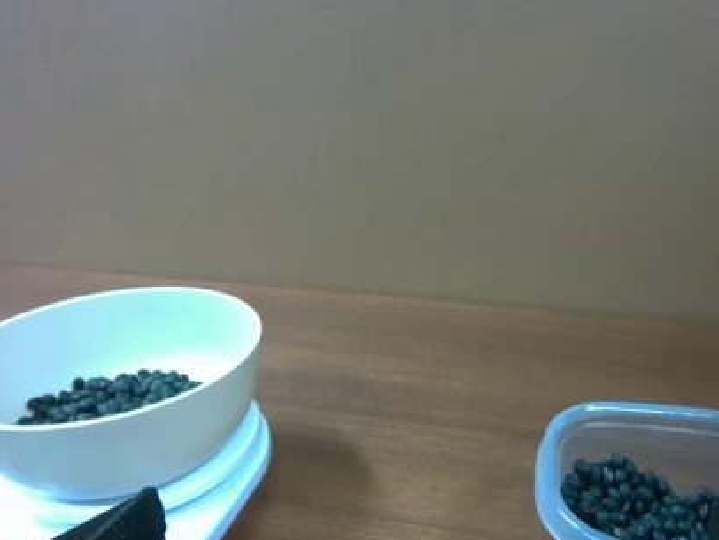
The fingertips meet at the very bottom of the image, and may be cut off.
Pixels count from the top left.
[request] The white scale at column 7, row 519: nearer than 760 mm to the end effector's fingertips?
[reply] Yes.
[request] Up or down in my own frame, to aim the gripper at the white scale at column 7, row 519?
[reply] Down.
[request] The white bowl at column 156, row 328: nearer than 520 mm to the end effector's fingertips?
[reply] Yes.
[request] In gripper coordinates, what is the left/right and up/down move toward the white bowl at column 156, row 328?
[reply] 203 mm left, 102 mm down.
